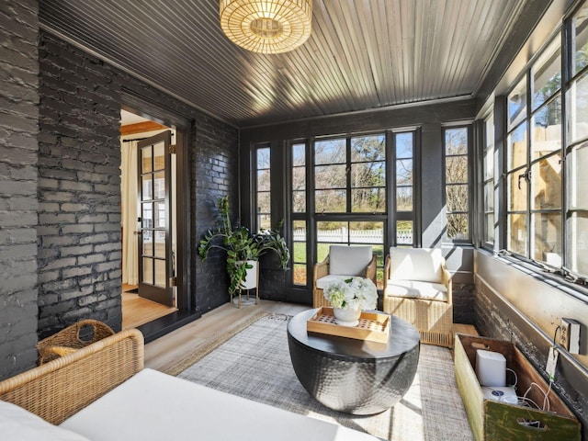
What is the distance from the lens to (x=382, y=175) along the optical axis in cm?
388

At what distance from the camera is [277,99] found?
11.7 feet

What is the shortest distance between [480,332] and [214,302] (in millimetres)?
3140

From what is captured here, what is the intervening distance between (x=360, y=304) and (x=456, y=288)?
210 centimetres

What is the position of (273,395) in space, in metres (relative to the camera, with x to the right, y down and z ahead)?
(-0.14, 1.19, 2.03)

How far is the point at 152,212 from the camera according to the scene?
13.5 ft

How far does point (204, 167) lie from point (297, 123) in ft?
4.74

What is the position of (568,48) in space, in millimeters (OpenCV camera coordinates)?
(1446, -908, 1577)

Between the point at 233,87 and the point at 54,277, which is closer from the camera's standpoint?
the point at 54,277

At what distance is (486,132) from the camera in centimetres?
327

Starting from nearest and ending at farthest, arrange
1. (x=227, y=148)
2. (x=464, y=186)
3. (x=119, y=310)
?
(x=119, y=310), (x=464, y=186), (x=227, y=148)

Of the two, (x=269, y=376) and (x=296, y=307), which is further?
(x=296, y=307)

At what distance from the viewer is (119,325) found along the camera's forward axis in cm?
275

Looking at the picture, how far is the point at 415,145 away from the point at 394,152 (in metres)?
0.26

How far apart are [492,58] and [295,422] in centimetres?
313

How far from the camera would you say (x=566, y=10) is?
158 cm

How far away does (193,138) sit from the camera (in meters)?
3.73

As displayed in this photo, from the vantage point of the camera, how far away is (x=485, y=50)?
8.17ft

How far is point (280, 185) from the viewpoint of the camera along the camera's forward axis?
4328 millimetres

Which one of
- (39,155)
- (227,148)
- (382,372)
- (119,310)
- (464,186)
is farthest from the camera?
(227,148)

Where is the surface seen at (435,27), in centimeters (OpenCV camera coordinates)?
(103, -141, 218)

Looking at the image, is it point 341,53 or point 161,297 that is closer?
point 341,53

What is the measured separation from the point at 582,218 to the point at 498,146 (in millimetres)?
1427
